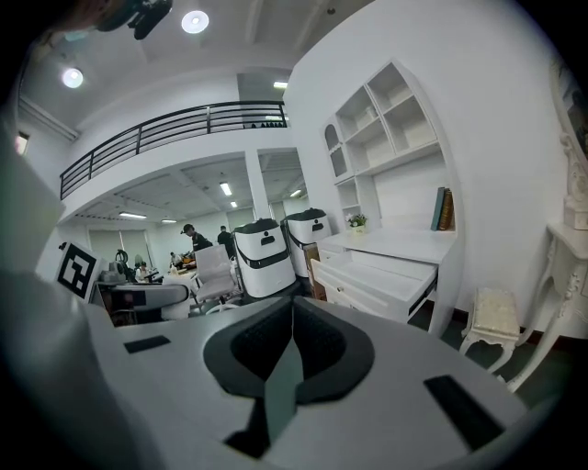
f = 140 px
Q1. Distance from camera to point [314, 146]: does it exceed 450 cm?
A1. No

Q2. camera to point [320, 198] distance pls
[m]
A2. 2.137 m

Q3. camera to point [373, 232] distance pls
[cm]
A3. 105.4 cm

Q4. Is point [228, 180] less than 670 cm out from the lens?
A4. Yes

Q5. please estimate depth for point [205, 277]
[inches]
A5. 63.2 in

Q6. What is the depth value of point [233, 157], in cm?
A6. 224.7 cm

